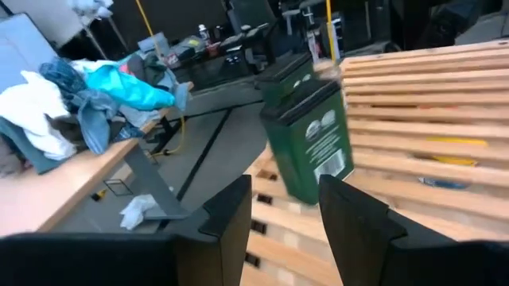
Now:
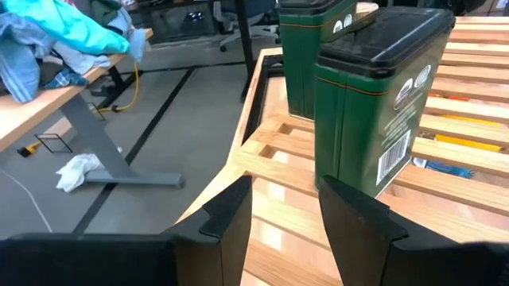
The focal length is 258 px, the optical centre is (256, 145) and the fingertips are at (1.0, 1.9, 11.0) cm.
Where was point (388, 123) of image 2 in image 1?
[308, 148]
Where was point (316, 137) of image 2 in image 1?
[278, 162]
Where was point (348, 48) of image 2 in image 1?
[273, 110]
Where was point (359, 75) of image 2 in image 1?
[277, 125]
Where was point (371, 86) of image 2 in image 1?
[285, 130]
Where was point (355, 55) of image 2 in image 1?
[276, 114]
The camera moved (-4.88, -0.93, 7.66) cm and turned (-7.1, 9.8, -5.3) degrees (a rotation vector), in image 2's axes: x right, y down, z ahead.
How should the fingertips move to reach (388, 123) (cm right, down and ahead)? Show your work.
Match in image 1: (308, 148)
Lens distortion: small
Corrected for the turn = (308, 148) rotated by (7.1, -9.8, 5.3) degrees = (264, 119)
Parallax in x = 264 - 388 = -124 px
Pixels from centre = 264 - 256 = 8 px
Depth = (focal length * move right - pixels from centre * move ahead) / parallax = (258 * (-4.88) - 8 * 7.66) / (-124) = (-1259.04 - 61.28) / (-124) = -1320.32 / (-124) = 10.6 cm
Right of the camera = (x - centre x) * depth / focal length = (388 - 256) * 10.6 / 258 = 5.4 cm
Down from the camera = (y - centre y) * depth / focal length = (123 - 145) * 10.6 / 258 = -0.9 cm
Offset = (right, down, depth) - fingertips = (5.4, -0.9, 10.6) - (1.0, 1.9, 11.0) = (4.4, -2.8, -0.4) cm
If I closed now, would that point be between the fingertips? no
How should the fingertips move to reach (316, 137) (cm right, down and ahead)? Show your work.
Match in image 1: (278, 162)
Lens distortion: small
Corrected for the turn = (278, 162) rotated by (7.1, -9.8, 5.3) degrees = (234, 130)
Parallax in x = 234 - 316 = -82 px
Pixels from centre = 234 - 256 = -22 px
Depth = (focal length * move right - pixels from centre * move ahead) / parallax = (258 * (-4.88) - (-22) * 7.66) / (-82) = (-1259.04 - (-168.52)) / (-82) = -1090.52 / (-82) = 13.3 cm
Right of the camera = (x - centre x) * depth / focal length = (316 - 256) * 13.3 / 258 = 3.1 cm
Down from the camera = (y - centre y) * depth / focal length = (137 - 145) * 13.3 / 258 = -0.4 cm
Offset = (right, down, depth) - fingertips = (3.1, -0.4, 13.3) - (1.0, 1.9, 11.0) = (2.1, -2.3, 2.3) cm
If I closed now, would that point be between the fingertips? no
